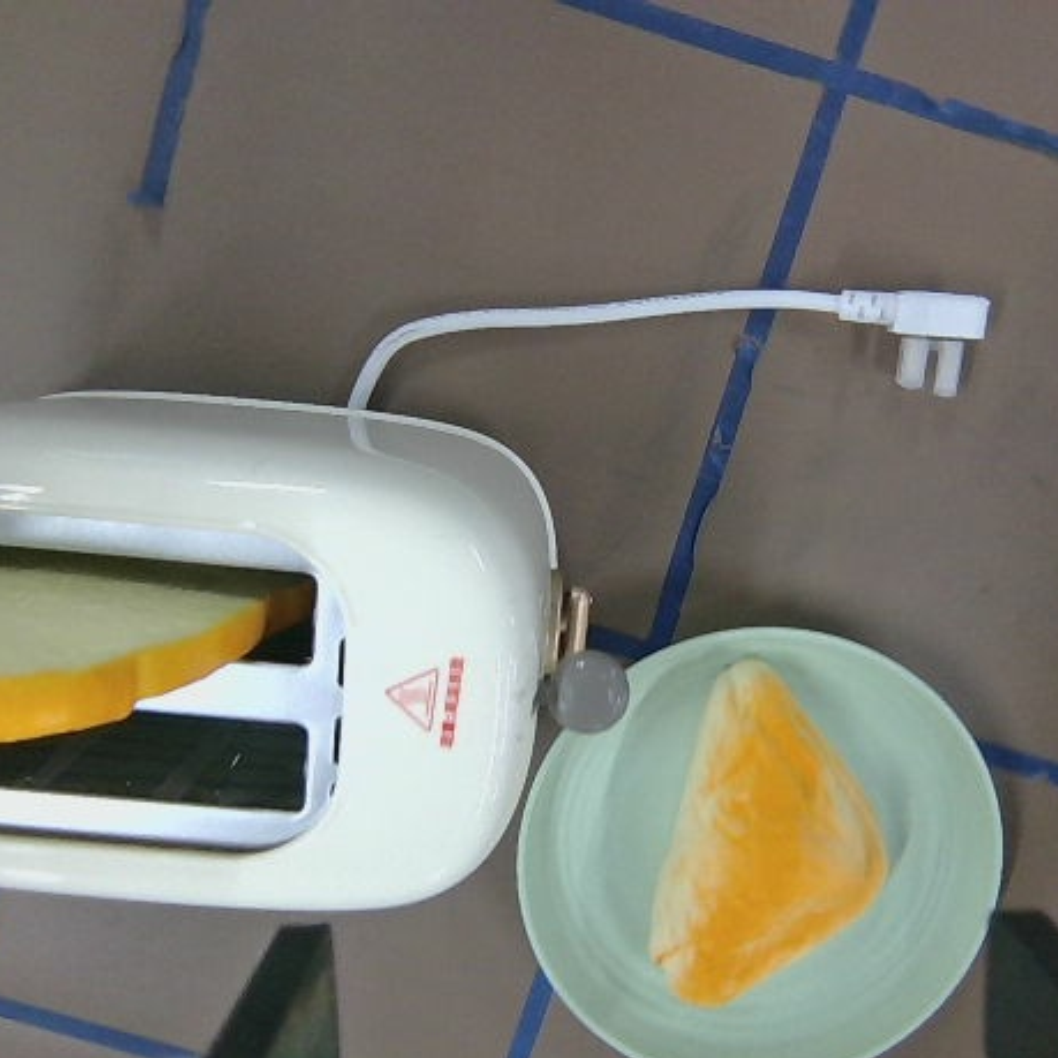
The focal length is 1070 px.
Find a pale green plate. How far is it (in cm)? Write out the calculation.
Location: (849, 1001)
Edges: (591, 1029), (930, 690)
Apparent span = sqrt((930 - 591)**2 + (1029 - 690)**2) = 479 px
True span ~ 19.9 cm
Distance = focal length * true span / apparent span = 1070 * 19.9 / 479 = 44.5 cm
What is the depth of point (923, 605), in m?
0.44
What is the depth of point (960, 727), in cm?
42.5
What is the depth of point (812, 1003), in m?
0.46
